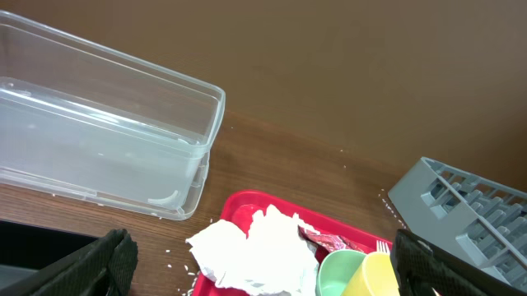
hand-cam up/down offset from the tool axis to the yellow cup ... down 15.8 centimeters
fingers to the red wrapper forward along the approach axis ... 17.9 centimeters
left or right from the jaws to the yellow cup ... right
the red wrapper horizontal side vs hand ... right
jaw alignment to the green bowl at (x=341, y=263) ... right 8.7 centimeters, down 17.4 centimeters
